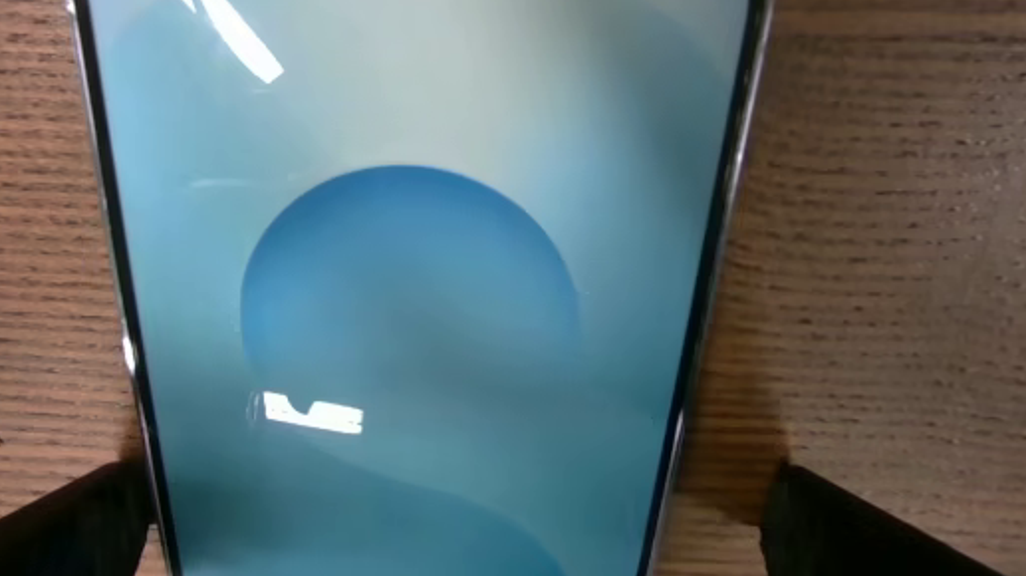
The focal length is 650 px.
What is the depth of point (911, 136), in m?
0.08
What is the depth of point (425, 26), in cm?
6.8
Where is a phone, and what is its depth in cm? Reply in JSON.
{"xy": [419, 100], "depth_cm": 7.1}
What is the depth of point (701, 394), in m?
0.09
